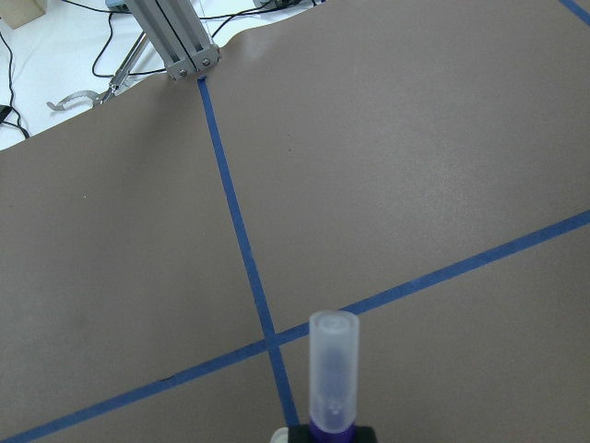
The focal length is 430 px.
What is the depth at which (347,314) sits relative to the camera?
34.3 cm

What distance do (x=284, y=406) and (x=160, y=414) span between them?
0.346 feet

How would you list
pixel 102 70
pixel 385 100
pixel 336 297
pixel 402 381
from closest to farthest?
pixel 402 381, pixel 336 297, pixel 385 100, pixel 102 70

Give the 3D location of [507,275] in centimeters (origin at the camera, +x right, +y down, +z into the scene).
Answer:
(16.2, 4.2, 32.4)

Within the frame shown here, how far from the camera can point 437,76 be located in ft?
1.444

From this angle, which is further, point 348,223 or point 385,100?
point 385,100

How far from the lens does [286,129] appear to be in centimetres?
46.3

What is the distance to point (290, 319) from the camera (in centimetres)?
35.5

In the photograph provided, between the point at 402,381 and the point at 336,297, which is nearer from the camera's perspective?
the point at 402,381

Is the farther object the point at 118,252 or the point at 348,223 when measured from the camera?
the point at 118,252

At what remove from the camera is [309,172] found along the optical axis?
426 mm

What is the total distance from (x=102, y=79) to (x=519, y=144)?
28.79 inches

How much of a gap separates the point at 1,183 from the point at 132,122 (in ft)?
0.640

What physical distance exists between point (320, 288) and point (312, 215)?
7.3cm

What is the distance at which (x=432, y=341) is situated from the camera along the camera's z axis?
0.316m

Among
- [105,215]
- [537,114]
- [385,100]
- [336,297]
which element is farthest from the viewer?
[105,215]

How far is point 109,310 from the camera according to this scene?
1.350 ft

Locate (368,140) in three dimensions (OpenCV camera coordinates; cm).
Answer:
(7.3, -7.9, 42.4)

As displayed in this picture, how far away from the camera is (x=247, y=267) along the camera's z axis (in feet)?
1.288

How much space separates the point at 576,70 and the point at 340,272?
29.3 centimetres

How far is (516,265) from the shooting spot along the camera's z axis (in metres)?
0.326

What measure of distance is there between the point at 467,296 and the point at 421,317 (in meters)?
0.038

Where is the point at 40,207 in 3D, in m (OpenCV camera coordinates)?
(-0.309, -0.015, 0.514)
